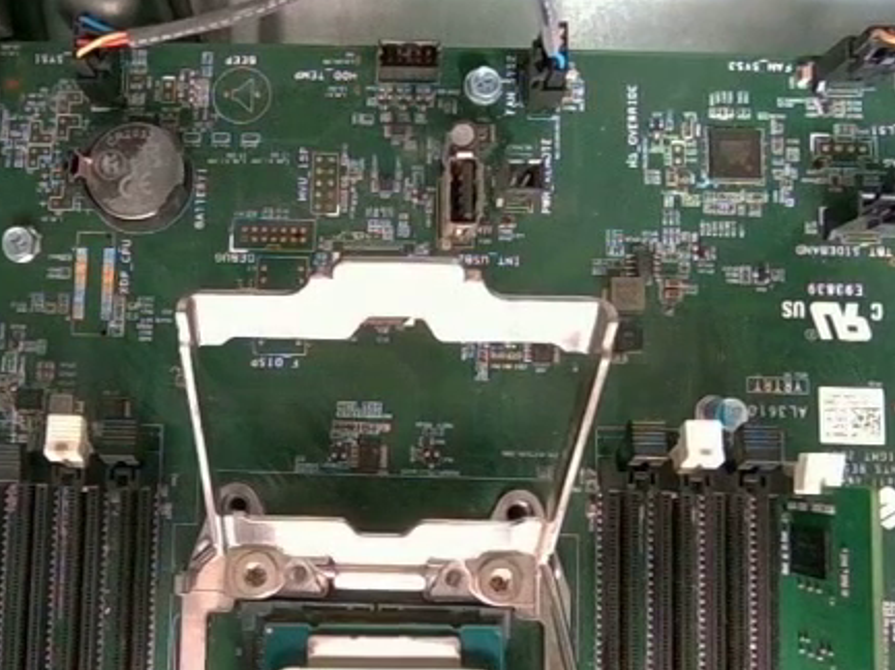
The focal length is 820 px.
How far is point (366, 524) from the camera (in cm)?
16.2
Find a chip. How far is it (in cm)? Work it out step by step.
Location: (734, 145)
Edges: (707, 154), (761, 154)
Size in the image = 761 - 707 = 54 px
True size ≈ 1.1 cm
Distance from the camera = focal length · true size / size in the image = 820 · 1.1 / 54 = 16.7 cm
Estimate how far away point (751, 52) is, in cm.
16.9
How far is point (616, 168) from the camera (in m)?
0.167
